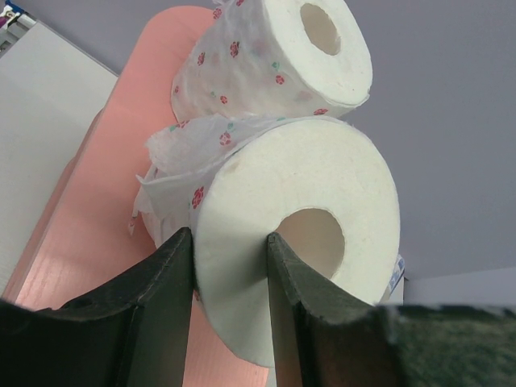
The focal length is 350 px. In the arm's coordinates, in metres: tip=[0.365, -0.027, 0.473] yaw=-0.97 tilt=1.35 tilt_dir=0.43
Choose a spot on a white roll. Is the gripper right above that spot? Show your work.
White roll: at (276, 64)
Spot straight below the gripper: (231, 237)
Gap right in the image ~ 0.024 m
Gap up in the image ~ 0.105 m
Image right, in the arm's axes = (cos(yaw), sin(yaw)) = (cos(-0.97), sin(-0.97)) = (0.565, -0.825)
Image up, in the arm's axes = (-sin(yaw), cos(yaw)) = (0.825, 0.565)
Move = gap right * image right + gap up * image up = 0.024 * (0.565, -0.825) + 0.105 * (0.825, 0.565) = (0.100, 0.040) m
New position = tip + move = (0.365, -0.027) + (0.100, 0.040) = (0.465, 0.013) m
Length of the move = sqrt(0.100**2 + 0.040**2) = 0.108 m
Lined up (within 0.02 m)? 0.108 >= 0.02, so no
